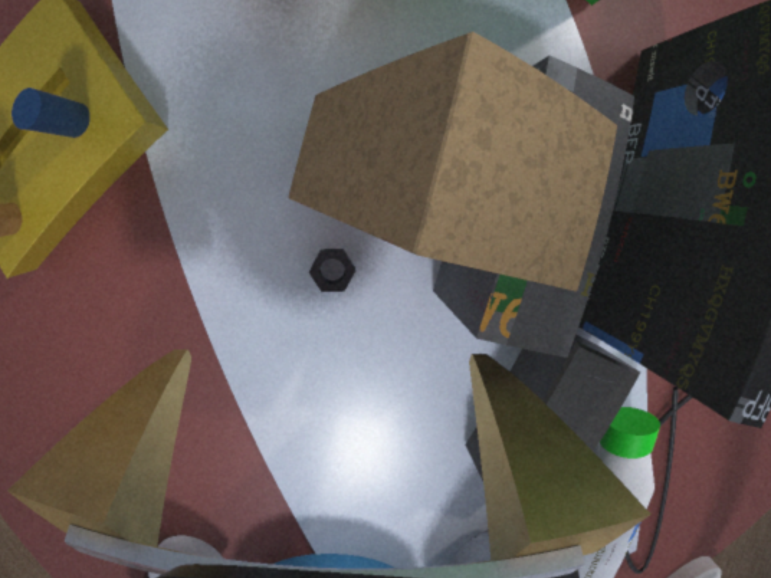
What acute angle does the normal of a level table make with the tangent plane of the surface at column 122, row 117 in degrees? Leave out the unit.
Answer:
90
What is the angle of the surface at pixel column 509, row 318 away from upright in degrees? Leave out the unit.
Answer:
90
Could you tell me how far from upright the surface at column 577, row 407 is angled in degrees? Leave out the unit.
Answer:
90
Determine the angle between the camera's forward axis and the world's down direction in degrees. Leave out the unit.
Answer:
14
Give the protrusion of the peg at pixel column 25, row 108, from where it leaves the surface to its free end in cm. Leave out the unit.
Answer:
3
